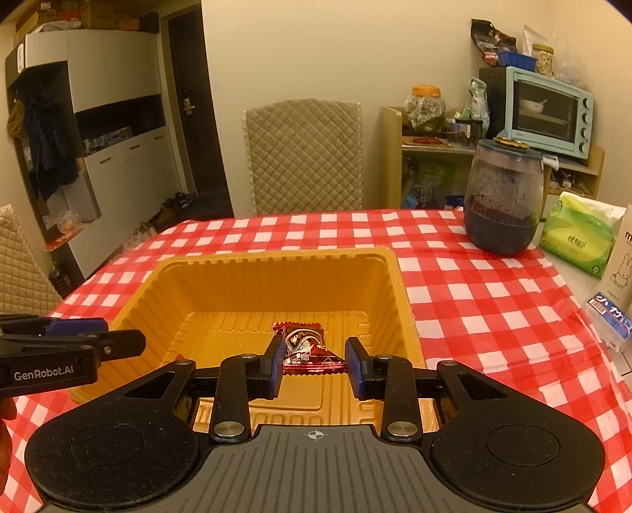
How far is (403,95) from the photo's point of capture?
1.022 m

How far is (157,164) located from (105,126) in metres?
0.696

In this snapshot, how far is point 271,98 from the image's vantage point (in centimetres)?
109.0

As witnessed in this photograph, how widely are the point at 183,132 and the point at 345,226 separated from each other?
2961mm

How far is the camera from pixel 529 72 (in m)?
0.627

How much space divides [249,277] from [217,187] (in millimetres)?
3010

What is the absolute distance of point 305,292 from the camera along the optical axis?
0.315 m

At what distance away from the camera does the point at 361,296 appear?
31.0cm

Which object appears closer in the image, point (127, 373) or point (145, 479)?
point (145, 479)

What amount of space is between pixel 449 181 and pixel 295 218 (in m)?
0.962

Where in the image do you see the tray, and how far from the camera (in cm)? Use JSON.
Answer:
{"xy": [277, 255], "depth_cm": 30.8}

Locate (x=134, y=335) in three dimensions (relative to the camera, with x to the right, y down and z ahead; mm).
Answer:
(-123, 43, 169)

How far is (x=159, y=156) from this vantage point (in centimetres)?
243.1

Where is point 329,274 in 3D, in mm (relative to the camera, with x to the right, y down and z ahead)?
(14, 2, 306)

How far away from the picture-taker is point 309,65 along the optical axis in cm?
99.6

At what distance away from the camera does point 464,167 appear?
3.780 ft

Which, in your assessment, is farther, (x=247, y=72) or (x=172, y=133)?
(x=172, y=133)

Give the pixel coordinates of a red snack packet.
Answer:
[304,339]

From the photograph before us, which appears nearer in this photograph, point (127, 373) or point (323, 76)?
point (127, 373)
